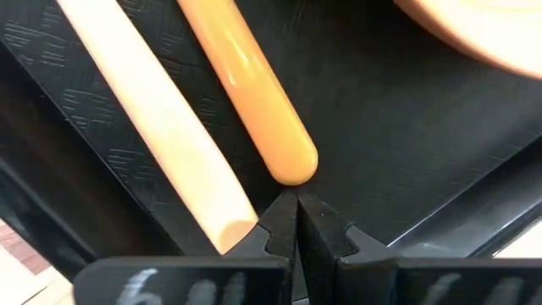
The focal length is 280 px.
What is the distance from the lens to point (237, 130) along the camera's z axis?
10.2cm

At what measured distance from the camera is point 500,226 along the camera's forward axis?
12.2 cm

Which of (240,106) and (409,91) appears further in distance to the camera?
(409,91)

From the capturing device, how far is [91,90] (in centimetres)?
8.8

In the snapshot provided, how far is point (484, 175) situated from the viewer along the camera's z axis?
13.9cm

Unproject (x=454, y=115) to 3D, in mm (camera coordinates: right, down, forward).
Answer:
(84, -18, 126)

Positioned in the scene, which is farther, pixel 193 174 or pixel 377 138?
pixel 377 138

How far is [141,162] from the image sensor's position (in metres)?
0.097

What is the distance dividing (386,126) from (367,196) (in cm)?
3.3

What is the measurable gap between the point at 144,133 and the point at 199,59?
0.102 ft

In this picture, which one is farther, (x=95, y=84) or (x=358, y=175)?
(x=358, y=175)

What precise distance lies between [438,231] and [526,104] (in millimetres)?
78

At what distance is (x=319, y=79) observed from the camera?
106mm

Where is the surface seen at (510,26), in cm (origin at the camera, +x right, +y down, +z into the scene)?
(7.1, -3.8, 8.1)

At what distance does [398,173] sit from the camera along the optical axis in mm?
126

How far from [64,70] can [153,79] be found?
2.9 centimetres

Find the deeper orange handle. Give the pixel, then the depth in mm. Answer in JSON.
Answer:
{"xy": [291, 169], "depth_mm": 100}

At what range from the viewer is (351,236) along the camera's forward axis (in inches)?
2.67
